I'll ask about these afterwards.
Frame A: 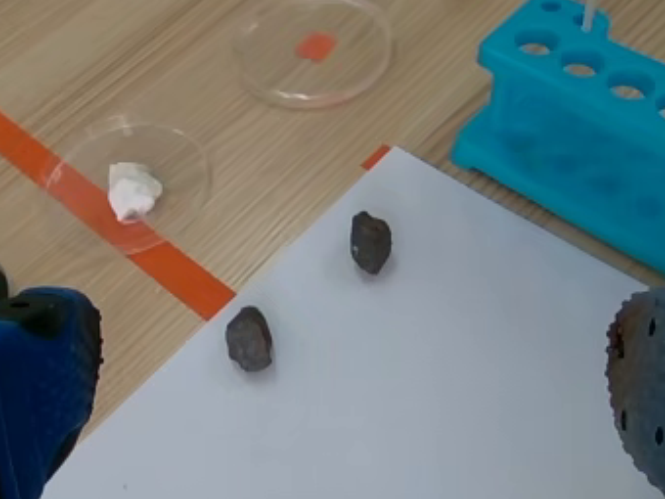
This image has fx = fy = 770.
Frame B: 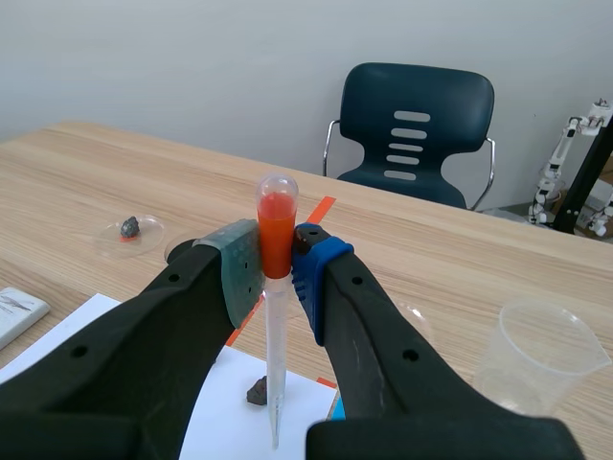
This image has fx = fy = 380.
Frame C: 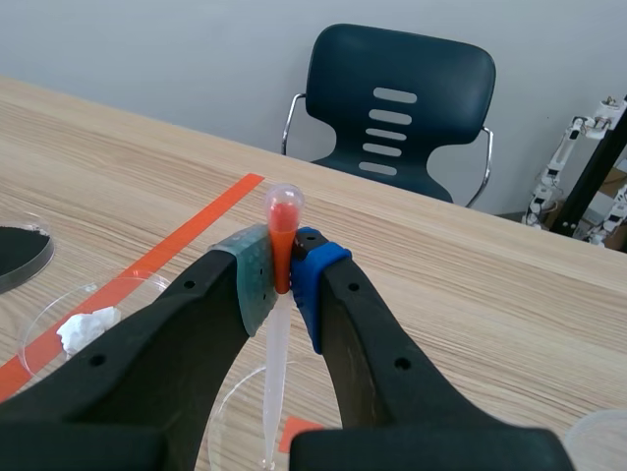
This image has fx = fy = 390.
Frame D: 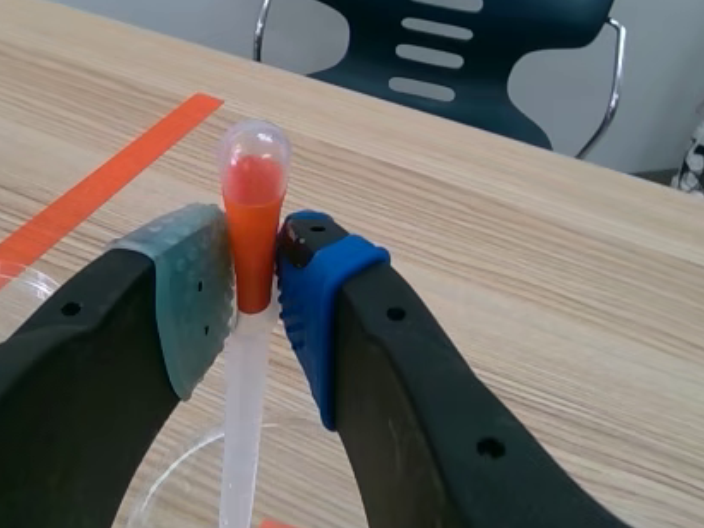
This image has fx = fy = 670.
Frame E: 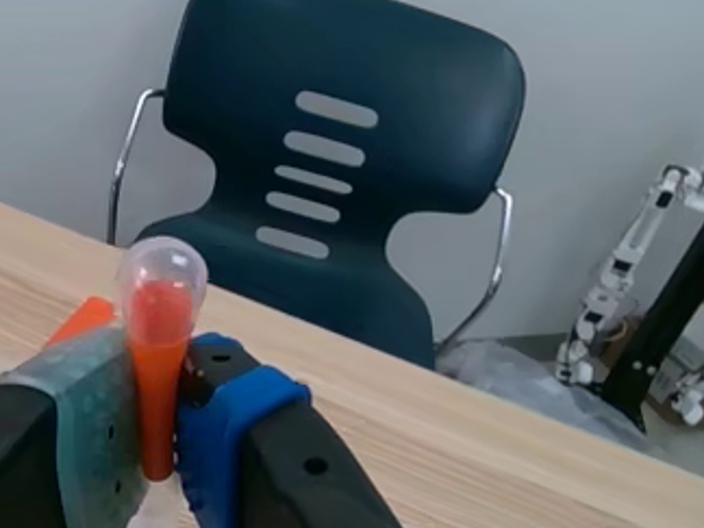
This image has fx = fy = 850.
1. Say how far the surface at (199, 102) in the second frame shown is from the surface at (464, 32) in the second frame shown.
88.9 centimetres
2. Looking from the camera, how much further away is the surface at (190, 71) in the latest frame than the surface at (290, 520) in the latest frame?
99.6 centimetres
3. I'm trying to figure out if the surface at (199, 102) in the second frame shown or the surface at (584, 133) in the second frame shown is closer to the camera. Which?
the surface at (199, 102) in the second frame shown
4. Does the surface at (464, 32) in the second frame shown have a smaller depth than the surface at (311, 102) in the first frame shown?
no
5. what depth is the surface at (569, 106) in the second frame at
149.5 centimetres
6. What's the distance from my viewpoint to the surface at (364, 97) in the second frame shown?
113.2 centimetres
